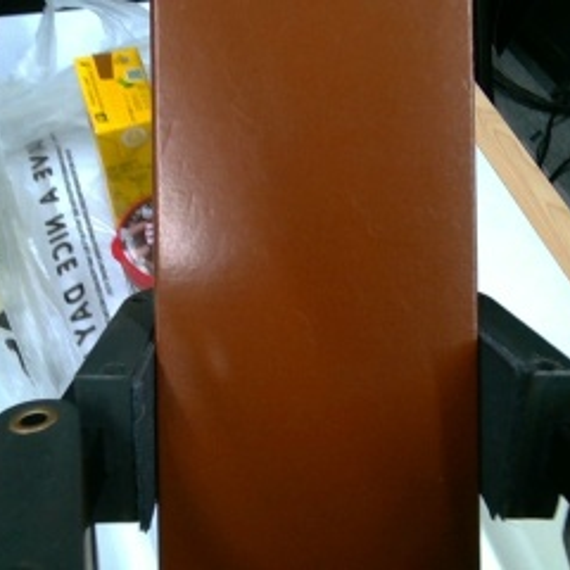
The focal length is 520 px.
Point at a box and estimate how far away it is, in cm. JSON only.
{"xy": [314, 236], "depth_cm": 7.8}
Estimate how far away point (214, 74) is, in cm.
7.7
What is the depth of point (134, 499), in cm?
7.2
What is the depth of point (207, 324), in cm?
7.8
